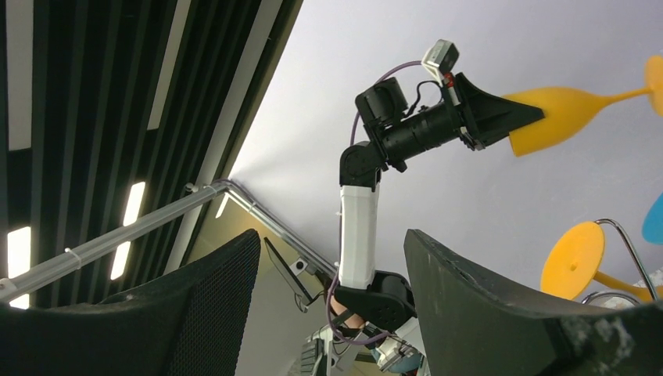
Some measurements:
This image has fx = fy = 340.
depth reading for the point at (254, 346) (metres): 2.47
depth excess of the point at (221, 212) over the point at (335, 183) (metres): 2.63
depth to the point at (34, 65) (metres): 1.45
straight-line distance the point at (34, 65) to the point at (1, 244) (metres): 1.13
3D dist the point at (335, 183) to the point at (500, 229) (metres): 0.42
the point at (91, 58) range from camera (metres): 1.66
